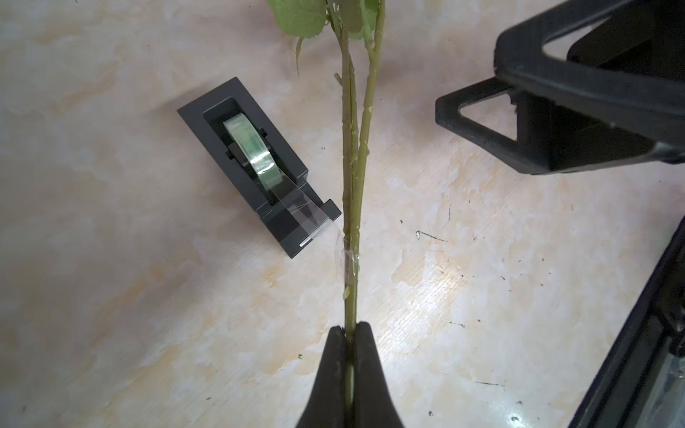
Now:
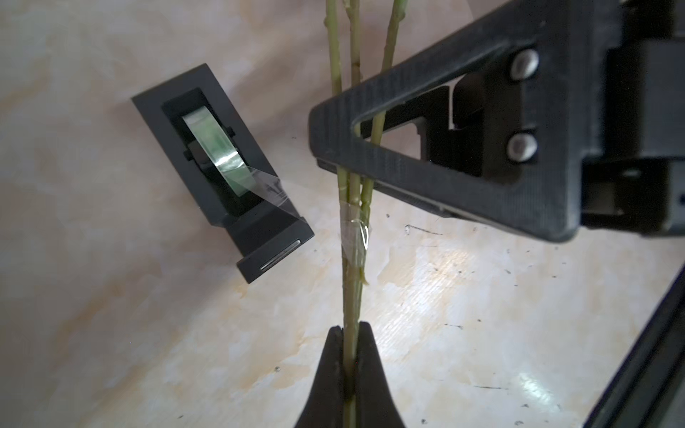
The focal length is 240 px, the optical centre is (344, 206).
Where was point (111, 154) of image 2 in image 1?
[162, 150]
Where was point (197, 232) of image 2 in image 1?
[234, 225]
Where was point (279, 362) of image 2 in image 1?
[302, 349]
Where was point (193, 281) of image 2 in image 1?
[228, 270]
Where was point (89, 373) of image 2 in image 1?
[125, 351]
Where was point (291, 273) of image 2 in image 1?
[316, 267]
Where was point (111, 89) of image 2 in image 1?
[167, 94]
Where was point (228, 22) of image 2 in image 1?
[271, 48]
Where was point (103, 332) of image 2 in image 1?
[143, 312]
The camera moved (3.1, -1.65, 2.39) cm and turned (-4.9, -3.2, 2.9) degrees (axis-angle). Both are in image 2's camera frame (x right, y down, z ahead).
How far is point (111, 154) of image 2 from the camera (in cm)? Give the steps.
In image 1: (162, 150)
Lens distortion: small
With the camera's turn undone = (162, 150) rotated by (4.9, 3.2, -2.9) degrees = (176, 139)
Shift in x = 176 - 111 = 65 px
Pixels from centre = 176 - 344 = -168 px
Depth = (focal length * move right - pixels from centre * move ahead) / shift = (240 * 3.1 - (-168) * 2.39) / 65 = (744 - (-401.52)) / 65 = 1145.52 / 65 = 17.6 cm
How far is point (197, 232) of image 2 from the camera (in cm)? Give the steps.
In image 1: (234, 225)
Lens distortion: small
With the camera's turn undone = (234, 225) rotated by (4.9, 3.2, -2.9) degrees = (251, 209)
Shift in x = 251 - 197 = 54 px
Pixels from centre = 251 - 344 = -93 px
Depth = (focal length * move right - pixels from centre * move ahead) / shift = (240 * 3.1 - (-93) * 2.39) / 54 = (744 - (-222.27)) / 54 = 966.27 / 54 = 17.9 cm
